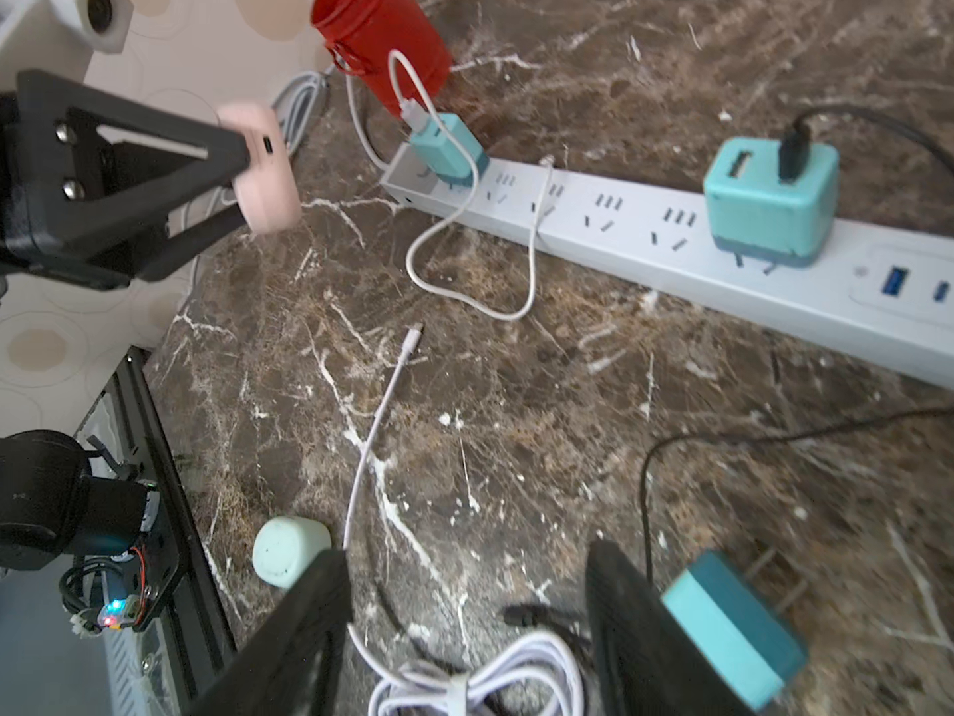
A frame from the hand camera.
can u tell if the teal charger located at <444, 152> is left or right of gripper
Easy: left.
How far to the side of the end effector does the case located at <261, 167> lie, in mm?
Roughly 95 mm to the left.
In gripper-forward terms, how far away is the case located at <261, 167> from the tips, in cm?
Looks like 14.6 cm.
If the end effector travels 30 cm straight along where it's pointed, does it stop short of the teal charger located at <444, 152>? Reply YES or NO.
NO
